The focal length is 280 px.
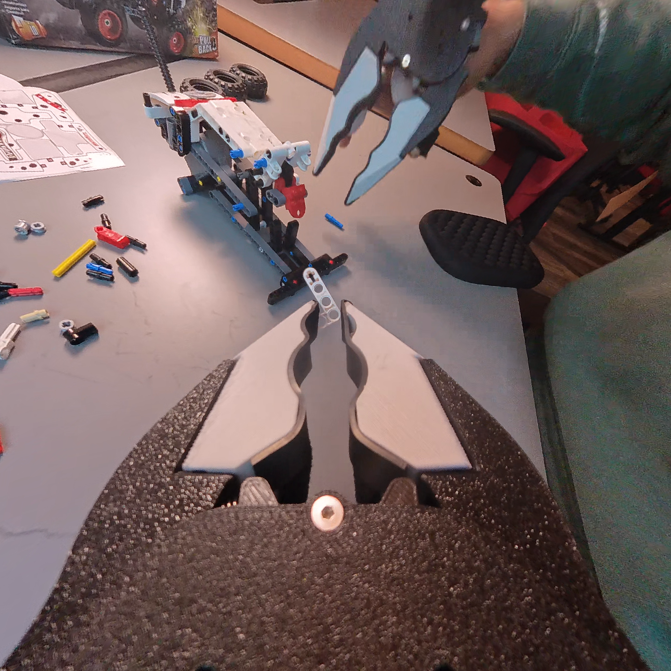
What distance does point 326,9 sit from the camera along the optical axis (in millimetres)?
805

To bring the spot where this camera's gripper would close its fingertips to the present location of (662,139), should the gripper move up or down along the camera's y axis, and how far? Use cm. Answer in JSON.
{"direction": "up", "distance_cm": 18.9}

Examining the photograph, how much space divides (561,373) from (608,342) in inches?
1.63

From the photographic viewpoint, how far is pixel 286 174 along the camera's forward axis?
0.709ft

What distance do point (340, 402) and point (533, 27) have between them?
363 millimetres

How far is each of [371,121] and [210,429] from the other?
648mm

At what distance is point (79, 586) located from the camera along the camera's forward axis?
0.151 ft

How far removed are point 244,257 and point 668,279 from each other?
0.342 metres

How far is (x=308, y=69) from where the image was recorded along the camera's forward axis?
54.7 cm

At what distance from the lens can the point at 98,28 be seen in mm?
354

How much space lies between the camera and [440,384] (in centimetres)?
8.7

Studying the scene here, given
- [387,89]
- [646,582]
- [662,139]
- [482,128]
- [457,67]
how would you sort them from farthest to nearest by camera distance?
[482,128]
[662,139]
[387,89]
[457,67]
[646,582]

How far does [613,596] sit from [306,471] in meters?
0.200

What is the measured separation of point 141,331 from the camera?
0.645ft

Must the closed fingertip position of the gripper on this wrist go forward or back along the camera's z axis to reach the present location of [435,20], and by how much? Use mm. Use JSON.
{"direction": "forward", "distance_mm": 58}

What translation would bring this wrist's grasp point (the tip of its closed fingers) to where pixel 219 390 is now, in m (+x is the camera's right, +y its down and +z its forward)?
(-0.035, 0.031, -0.069)

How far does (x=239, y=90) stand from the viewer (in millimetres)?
391

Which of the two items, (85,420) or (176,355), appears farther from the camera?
(176,355)

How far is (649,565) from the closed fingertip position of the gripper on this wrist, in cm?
23.1

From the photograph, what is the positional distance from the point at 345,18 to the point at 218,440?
47.45 inches

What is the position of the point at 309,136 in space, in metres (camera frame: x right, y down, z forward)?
(-0.040, -0.303, 0.429)

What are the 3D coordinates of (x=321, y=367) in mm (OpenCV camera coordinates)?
(-11, 25, 226)

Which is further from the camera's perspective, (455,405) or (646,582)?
(646,582)

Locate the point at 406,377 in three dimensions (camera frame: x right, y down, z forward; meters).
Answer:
(0.023, 0.013, 0.089)

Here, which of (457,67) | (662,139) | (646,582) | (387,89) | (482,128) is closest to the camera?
(646,582)

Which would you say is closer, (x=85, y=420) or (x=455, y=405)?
(x=455, y=405)

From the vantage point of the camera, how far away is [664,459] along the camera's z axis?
0.173m
